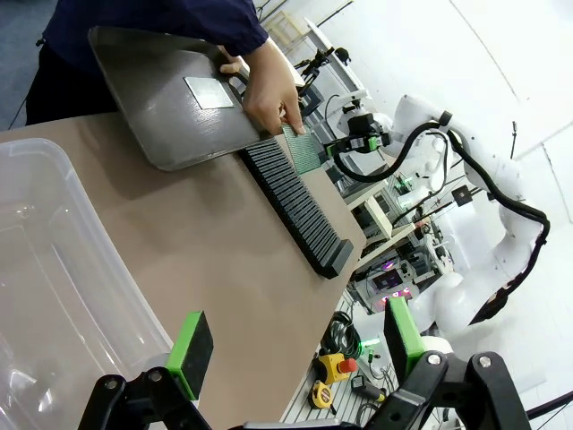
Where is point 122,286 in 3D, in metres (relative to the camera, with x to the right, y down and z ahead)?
(-0.168, 0.068, 0.299)

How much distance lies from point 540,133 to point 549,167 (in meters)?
0.40

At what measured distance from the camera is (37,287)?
288 mm

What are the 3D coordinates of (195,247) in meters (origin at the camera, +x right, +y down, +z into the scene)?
(-0.151, 0.046, 0.524)

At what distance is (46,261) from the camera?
0.31m

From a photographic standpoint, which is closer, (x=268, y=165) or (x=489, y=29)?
(x=268, y=165)

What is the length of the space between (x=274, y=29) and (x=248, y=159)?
314.5 centimetres

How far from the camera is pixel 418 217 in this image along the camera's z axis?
9.163 ft

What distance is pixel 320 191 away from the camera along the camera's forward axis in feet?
3.46

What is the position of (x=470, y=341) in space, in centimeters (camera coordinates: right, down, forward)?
(196.1, 129.7, 290.4)

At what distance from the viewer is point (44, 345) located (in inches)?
10.42

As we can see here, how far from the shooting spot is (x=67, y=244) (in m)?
0.33

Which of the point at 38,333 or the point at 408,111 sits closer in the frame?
the point at 38,333

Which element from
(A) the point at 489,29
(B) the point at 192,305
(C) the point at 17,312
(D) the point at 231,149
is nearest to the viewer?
(C) the point at 17,312

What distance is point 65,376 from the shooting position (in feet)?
0.88

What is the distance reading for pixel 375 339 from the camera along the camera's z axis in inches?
39.81

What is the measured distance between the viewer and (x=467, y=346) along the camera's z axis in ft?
9.48

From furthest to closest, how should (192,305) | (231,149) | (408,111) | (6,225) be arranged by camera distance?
(408,111)
(231,149)
(192,305)
(6,225)

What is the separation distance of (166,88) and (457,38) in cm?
352.1

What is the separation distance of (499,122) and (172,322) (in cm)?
371.2

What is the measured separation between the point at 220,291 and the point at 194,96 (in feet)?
1.25

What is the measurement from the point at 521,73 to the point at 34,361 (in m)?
4.11
